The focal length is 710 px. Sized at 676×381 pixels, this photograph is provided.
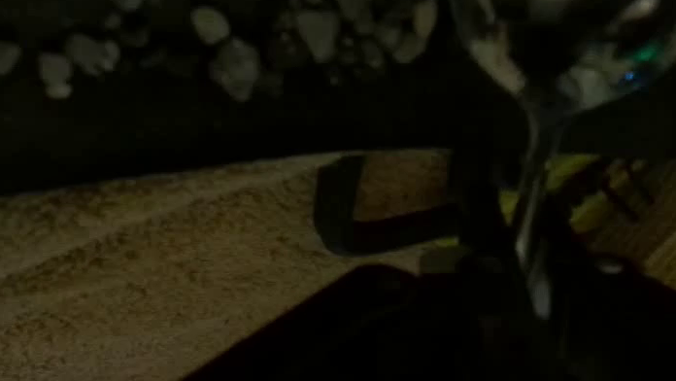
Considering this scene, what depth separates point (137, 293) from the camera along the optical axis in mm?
208

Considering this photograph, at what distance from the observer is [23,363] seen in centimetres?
22.7

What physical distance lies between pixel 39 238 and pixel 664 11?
0.424 feet

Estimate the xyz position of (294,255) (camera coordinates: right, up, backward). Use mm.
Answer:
(-13, -20, -224)

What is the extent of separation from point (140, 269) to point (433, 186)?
0.085 m

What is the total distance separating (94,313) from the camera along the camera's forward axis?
21.2 centimetres

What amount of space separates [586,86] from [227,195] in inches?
3.69

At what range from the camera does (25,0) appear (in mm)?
103

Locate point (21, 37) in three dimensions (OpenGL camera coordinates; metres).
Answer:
(-0.047, 0.023, -0.108)

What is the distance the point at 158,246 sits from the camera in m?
0.189

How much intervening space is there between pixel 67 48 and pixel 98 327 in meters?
0.127

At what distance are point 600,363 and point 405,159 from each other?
0.293ft

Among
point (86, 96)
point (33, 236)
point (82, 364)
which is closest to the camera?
point (86, 96)

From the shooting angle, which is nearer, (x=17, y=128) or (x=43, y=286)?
(x=17, y=128)

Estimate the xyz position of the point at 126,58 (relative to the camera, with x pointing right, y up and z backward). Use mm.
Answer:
(-34, 22, -117)

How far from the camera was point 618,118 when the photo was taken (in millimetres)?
155

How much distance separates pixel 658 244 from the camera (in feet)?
0.618

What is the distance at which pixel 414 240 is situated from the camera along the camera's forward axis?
21.8 centimetres

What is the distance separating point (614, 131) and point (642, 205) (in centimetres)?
4.4

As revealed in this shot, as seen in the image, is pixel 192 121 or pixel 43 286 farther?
pixel 43 286

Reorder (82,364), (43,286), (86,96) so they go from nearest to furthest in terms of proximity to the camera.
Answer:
(86,96)
(43,286)
(82,364)

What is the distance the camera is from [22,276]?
6.98 inches

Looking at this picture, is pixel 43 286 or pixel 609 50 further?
pixel 43 286
